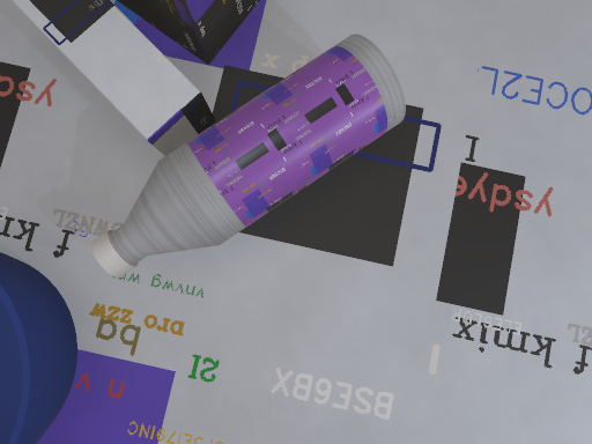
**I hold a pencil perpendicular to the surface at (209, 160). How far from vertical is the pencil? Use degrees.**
11°

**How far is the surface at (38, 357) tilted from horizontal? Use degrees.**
86°

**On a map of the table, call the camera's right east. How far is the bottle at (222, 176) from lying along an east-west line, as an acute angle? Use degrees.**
35°

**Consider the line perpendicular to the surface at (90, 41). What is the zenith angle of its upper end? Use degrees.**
0°

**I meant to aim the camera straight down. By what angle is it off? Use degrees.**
6°

